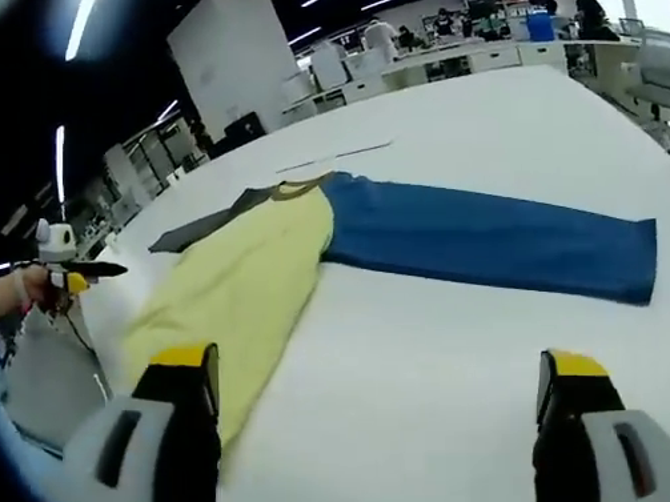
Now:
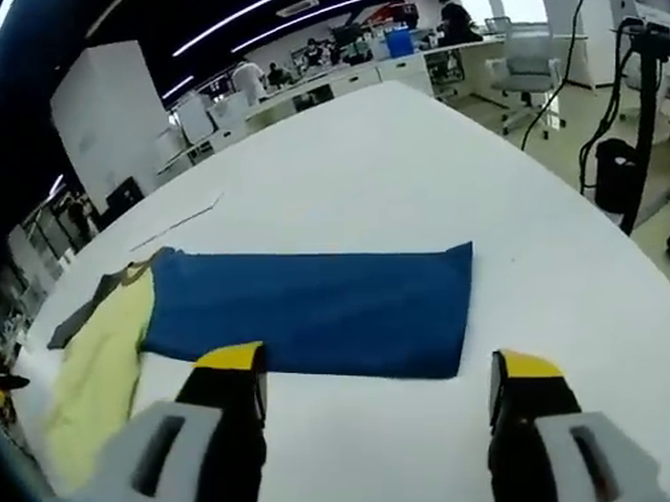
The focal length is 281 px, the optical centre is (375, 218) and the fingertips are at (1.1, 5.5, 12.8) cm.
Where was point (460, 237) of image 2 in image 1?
[639, 215]
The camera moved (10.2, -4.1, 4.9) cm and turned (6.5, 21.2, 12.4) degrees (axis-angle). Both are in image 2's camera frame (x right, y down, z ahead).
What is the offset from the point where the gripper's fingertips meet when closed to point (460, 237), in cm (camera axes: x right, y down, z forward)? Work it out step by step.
In image 1: (639, 215)
Lens distortion: too large to triangulate
Estimated depth ≈ 19.6 cm
Right of the camera ≈ 6.1 cm
Down from the camera ≈ 1.4 cm
From the fingertips = (right, down, depth) - fingertips = (6.1, 1.4, 19.6) - (1.1, 5.5, 12.8) = (5.0, -4.1, 6.8) cm
If I closed now, would that point be between the fingertips? no
